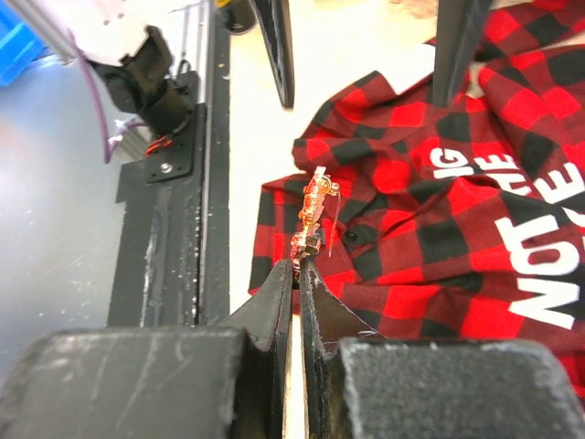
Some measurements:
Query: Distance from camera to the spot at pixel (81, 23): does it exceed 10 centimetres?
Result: yes
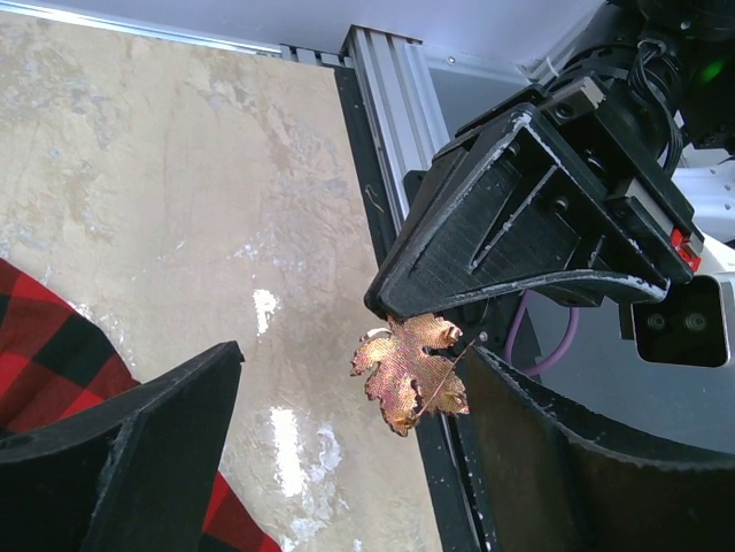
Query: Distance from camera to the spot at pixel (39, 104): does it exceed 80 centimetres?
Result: no
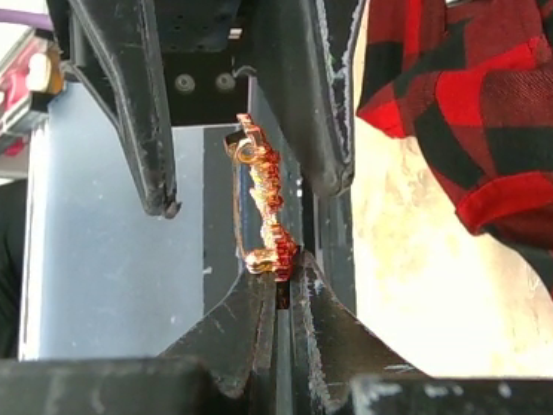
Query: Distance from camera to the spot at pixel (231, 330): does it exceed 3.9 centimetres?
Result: yes
